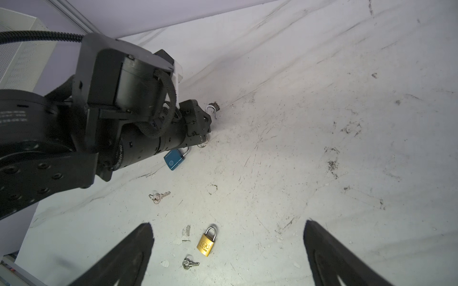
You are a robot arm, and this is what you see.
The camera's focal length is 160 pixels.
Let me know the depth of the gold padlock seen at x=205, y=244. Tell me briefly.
I'd estimate 11.0 in.
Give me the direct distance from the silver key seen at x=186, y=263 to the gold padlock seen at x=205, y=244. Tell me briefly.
~2.0 in
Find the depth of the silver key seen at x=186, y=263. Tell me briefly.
The silver key seen at x=186, y=263 sits about 11.3 in away.
